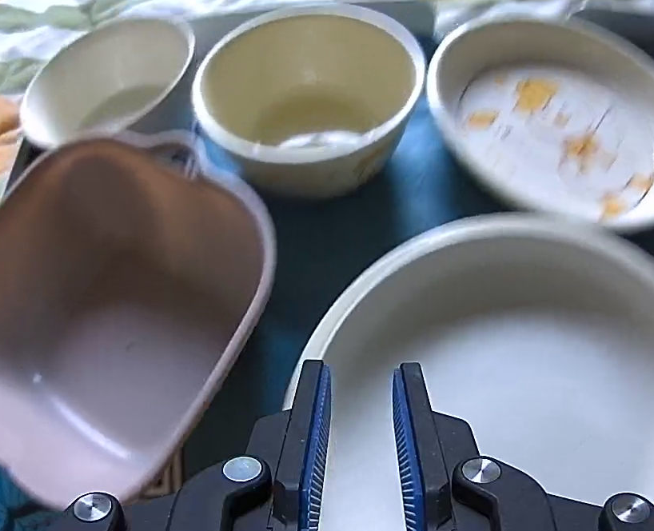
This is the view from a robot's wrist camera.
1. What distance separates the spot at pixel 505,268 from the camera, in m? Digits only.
0.196
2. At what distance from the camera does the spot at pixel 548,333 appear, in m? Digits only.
0.196
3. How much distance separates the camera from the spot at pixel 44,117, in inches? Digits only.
9.7
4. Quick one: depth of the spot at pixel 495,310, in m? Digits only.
0.202
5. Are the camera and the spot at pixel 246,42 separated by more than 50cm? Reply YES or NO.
NO.
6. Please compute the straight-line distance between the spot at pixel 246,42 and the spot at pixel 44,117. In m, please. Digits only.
0.128
